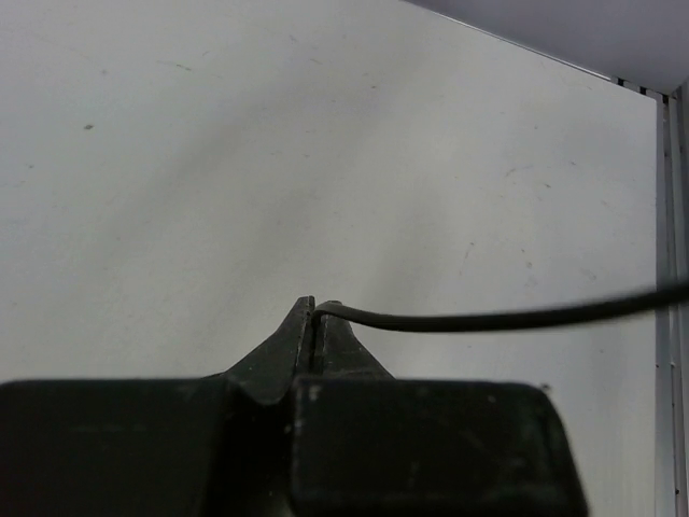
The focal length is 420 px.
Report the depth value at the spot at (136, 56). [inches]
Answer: 16
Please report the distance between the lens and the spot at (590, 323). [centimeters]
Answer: 32
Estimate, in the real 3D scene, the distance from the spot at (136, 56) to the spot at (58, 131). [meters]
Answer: 0.12
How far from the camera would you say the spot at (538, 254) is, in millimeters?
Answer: 347
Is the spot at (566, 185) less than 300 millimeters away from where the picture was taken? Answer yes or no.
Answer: no
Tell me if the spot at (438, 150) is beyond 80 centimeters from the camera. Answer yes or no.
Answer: no
